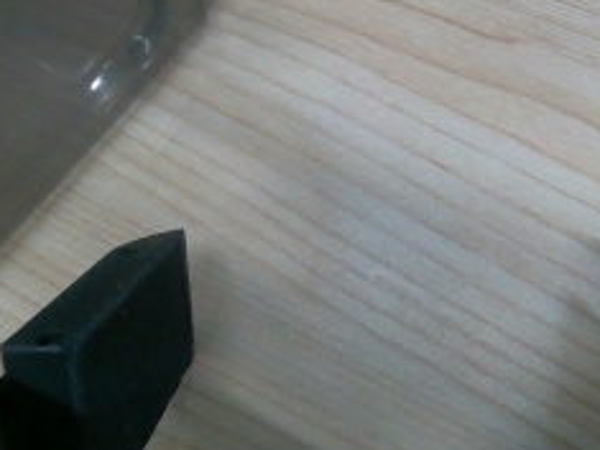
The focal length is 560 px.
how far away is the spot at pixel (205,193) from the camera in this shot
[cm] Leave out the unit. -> 12.0
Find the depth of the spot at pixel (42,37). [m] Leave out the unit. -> 0.147
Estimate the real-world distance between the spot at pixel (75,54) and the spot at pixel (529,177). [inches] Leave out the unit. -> 4.4
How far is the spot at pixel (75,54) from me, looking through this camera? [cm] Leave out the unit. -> 14.3
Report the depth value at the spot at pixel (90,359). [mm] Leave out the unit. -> 65
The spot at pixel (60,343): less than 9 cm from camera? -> yep
